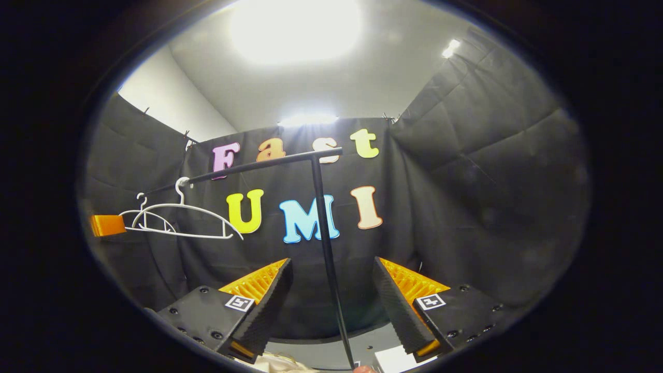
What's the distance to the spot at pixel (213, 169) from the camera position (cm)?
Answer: roughly 111.1 centimeters
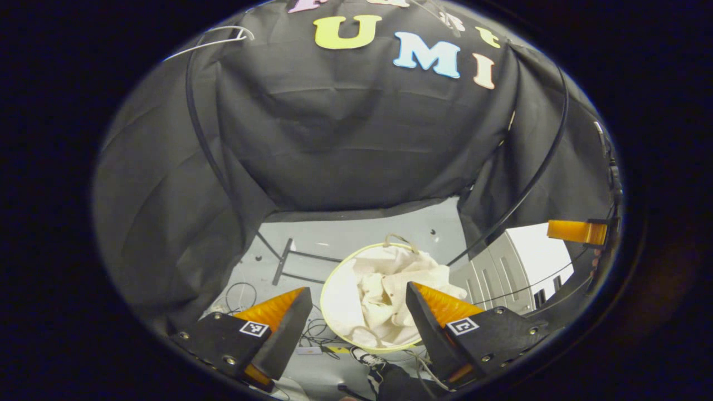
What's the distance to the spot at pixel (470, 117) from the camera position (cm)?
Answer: roughly 67.5 centimeters
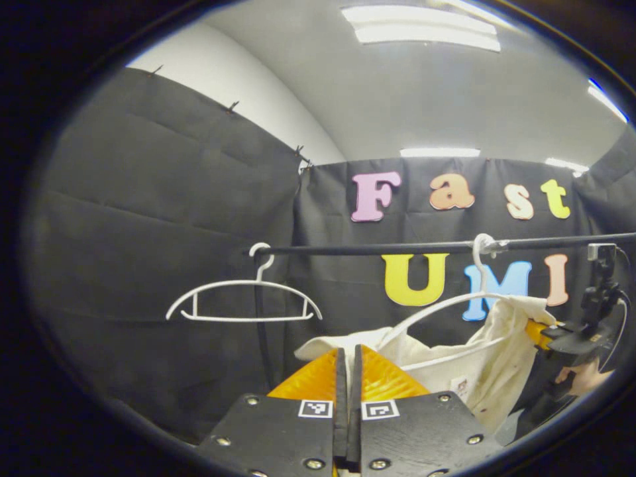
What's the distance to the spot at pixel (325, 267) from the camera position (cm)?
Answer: roughly 118.8 centimeters
